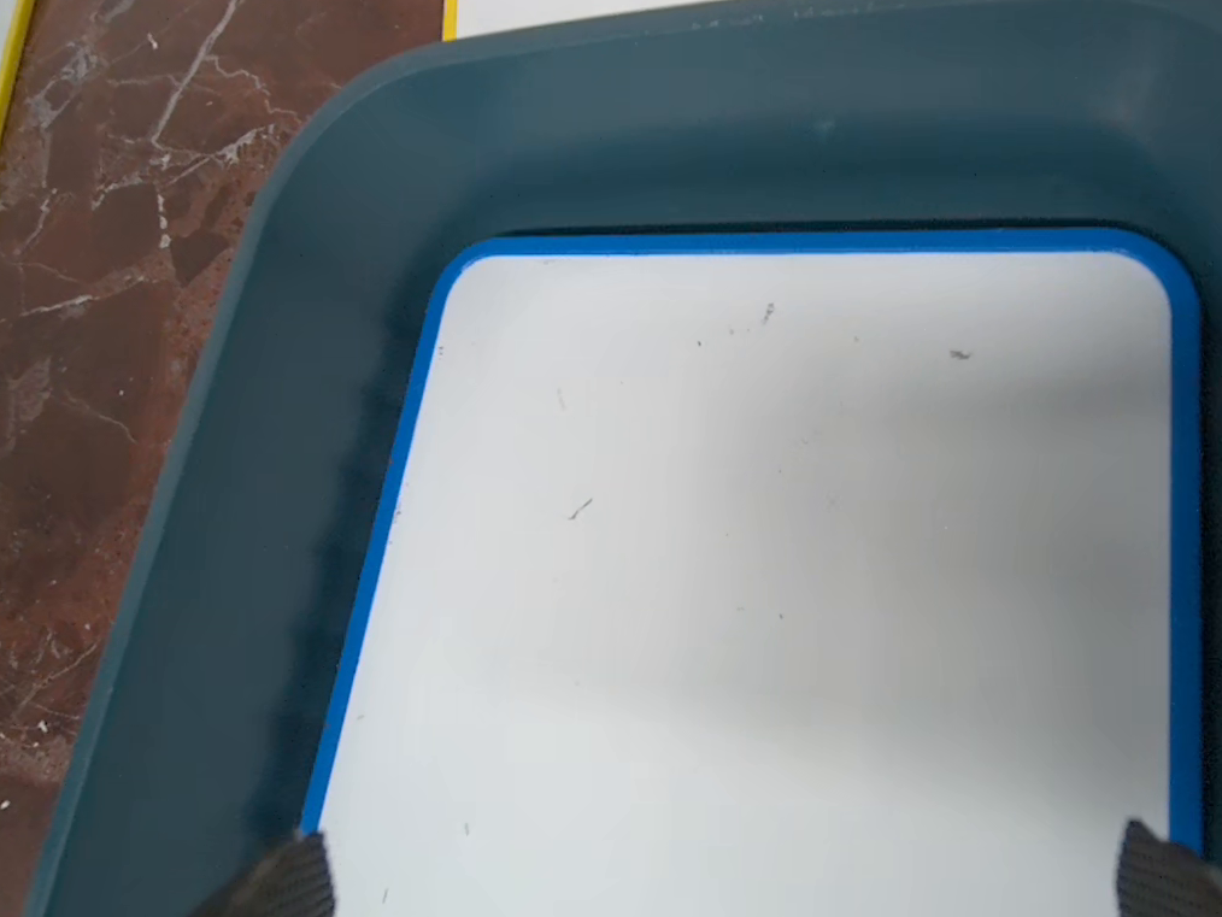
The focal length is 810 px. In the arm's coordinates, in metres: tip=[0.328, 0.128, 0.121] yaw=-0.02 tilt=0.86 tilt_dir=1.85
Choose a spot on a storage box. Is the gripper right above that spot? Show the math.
Storage box: pixel (188, 459)
Spot straight below the gripper: (862, 808)
Gap right in the picture ≈ -0.152 m
Gap up in the picture ≈ 0.072 m
Picture right, in the arm's axes = (cos(yaw), sin(yaw)) = (cos(-0.02), sin(-0.02)) = (1.000, -0.020)
Picture up, in the arm's axes = (-sin(yaw), cos(yaw)) = (0.020, 1.000)
Move = gap right × picture right + gap up × picture up = -0.152 × (1.000, -0.020) + 0.072 × (0.020, 1.000) = (-0.151, 0.075) m
New position = tip + move = (0.328, 0.128) + (-0.151, 0.075) = (0.177, 0.203) m
Length of the move = √((-0.151)² + 0.075²) = 0.169 m
Lined up (within 0.02 m)? 0.169 ≥ 0.02, so no
